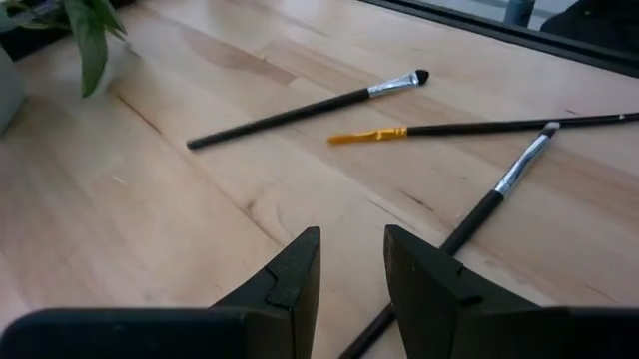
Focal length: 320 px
Query: Need to know: does aligning with the black brush @ x=302, y=112 require a leftward move of the jaws?
Result: yep
Query: Along the direction of approach, how far does the black brush @ x=302, y=112 lie ahead of the tips? No need to be exact.
Result: 91 millimeters from the fingertips.
